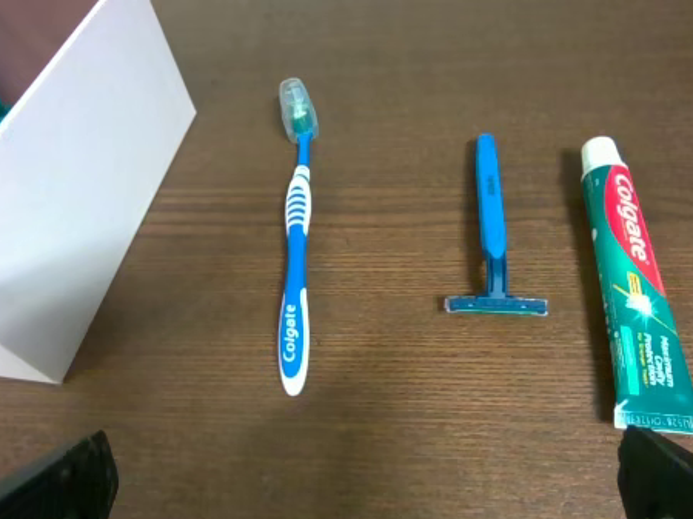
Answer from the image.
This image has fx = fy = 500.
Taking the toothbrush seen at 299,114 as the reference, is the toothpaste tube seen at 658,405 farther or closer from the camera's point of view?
Closer.
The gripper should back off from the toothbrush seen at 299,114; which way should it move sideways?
Right.
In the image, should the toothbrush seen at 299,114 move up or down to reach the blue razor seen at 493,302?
Down.
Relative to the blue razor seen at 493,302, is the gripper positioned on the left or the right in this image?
Left.
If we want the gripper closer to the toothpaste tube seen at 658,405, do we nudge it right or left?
Right.
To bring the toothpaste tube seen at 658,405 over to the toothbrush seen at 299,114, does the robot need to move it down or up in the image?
Up.
